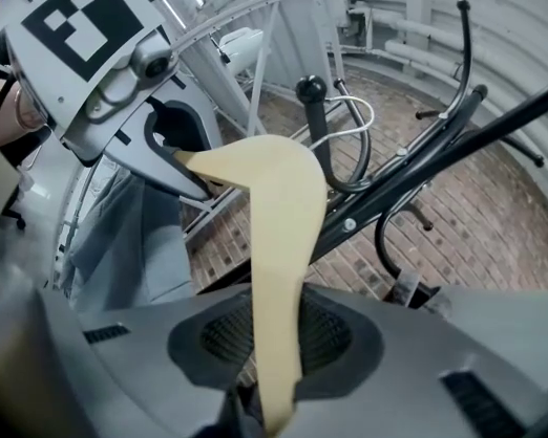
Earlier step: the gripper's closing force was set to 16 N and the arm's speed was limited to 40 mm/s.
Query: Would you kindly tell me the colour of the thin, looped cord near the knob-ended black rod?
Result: The looped cord is white.
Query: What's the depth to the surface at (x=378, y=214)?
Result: 14.0 cm
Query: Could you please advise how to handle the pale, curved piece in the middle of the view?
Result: Please keep a steady, gentle grip on it and move it slowly so that it doesn't bump into the metal frame nearby.
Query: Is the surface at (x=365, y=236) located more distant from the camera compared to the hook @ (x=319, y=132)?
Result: yes
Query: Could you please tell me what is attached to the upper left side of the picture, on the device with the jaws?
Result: It is a black-and-white square marker, like those used for visual tracking.
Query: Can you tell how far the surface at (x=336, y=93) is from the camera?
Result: 62.1 cm
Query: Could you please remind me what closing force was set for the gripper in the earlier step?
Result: The gripper's closing force was set to 16 N.
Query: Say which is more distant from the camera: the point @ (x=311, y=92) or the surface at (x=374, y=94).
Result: the surface at (x=374, y=94)
